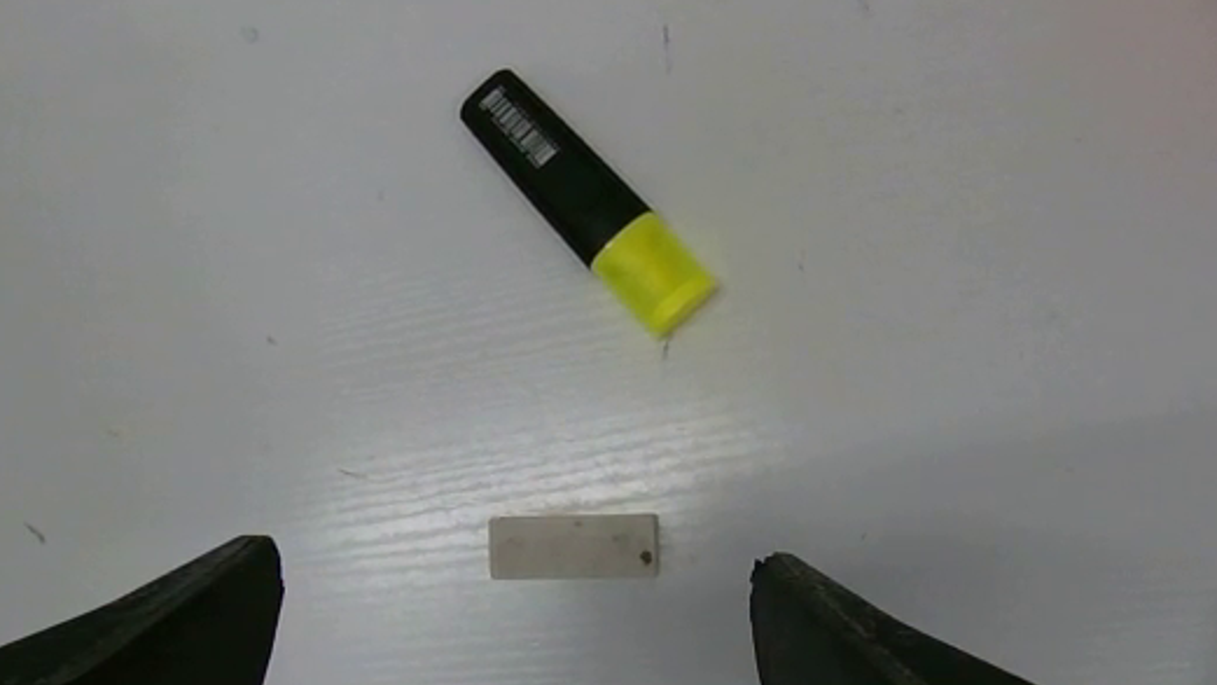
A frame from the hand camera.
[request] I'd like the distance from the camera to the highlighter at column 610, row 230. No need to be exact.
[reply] about 29 cm
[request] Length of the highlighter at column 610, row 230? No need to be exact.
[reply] about 11 cm
